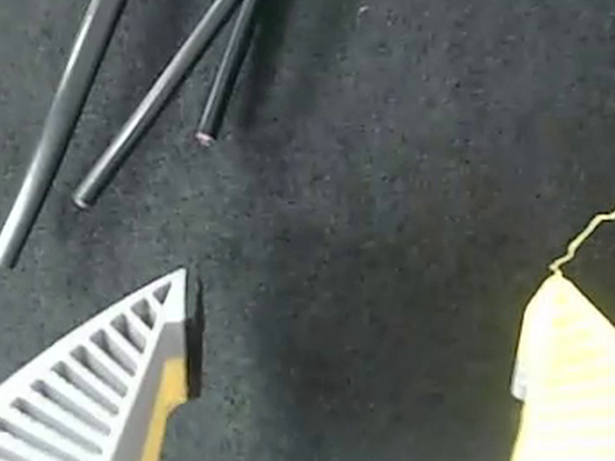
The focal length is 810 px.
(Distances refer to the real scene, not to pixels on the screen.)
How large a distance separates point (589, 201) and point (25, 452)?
9.1 cm

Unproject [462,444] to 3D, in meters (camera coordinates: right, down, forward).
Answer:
(0.024, 0.033, 0.135)

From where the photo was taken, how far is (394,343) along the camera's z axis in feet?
0.448

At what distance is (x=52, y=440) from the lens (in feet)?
0.296

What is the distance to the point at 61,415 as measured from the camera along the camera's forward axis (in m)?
0.093

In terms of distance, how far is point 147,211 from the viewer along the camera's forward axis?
143 millimetres

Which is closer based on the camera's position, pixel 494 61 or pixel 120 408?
pixel 120 408

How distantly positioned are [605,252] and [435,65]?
0.129 feet

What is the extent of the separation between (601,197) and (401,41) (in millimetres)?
40

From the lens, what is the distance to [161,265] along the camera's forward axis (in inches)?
5.63

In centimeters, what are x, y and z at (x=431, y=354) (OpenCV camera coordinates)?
(2.0, 2.0, 13.5)

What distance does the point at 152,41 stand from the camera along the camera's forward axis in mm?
143

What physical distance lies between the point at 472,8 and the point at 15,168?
8.7 centimetres

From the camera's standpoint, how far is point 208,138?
0.435 ft

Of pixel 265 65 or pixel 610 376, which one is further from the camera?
pixel 265 65

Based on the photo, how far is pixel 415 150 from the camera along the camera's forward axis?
0.136 metres

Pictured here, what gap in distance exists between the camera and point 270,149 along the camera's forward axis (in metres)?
0.140

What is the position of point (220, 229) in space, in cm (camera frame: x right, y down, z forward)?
(-1.5, 0.0, 14.1)

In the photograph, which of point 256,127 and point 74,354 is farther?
point 256,127

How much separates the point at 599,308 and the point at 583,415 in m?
0.038

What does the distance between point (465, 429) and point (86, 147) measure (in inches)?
3.17
